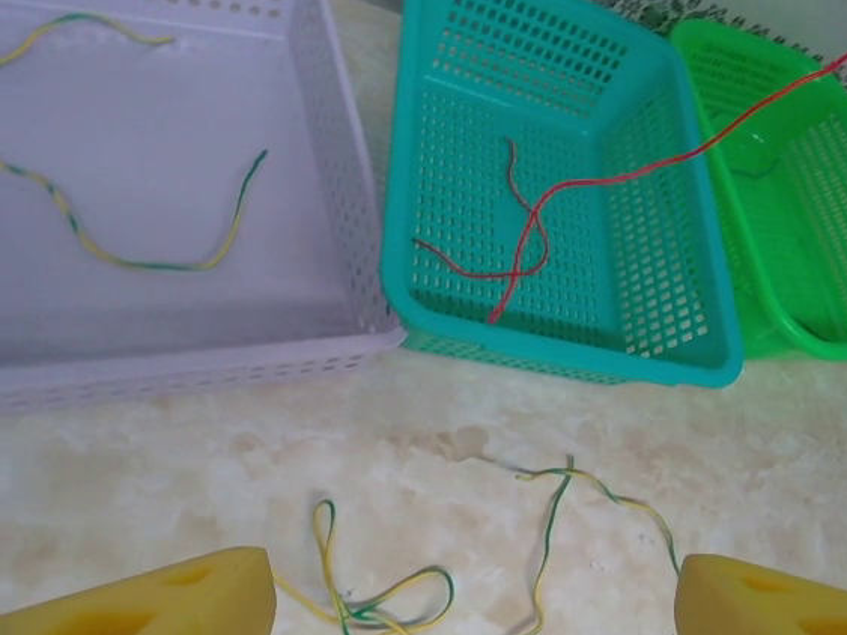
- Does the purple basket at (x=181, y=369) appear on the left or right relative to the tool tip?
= left
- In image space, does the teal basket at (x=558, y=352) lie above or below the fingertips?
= above
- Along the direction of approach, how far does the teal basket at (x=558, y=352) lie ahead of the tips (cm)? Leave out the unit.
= 25.3
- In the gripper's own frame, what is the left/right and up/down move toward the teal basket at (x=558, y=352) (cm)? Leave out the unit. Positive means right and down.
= 5.0, 7.7
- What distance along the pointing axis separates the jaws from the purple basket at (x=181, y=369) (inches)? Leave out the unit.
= 7.3
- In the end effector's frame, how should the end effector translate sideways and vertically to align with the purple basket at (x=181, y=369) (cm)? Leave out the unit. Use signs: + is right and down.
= -14.4, 5.6
